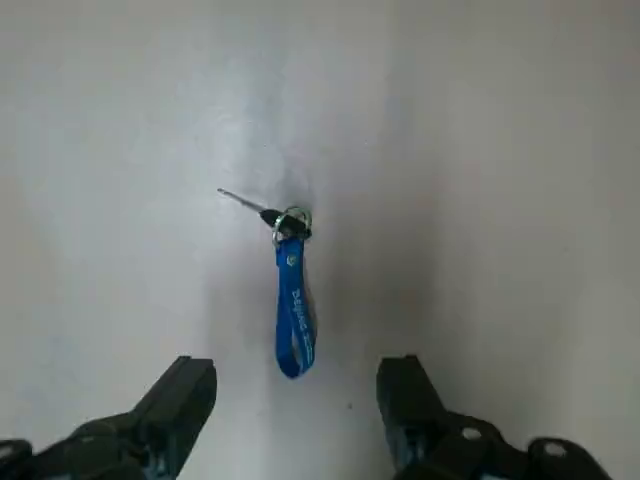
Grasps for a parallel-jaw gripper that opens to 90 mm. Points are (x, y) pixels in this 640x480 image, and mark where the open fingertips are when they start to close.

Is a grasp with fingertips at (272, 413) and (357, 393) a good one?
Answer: No

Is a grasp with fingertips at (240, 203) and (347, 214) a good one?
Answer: No

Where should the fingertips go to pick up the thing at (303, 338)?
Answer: [[259, 296], [323, 290]]

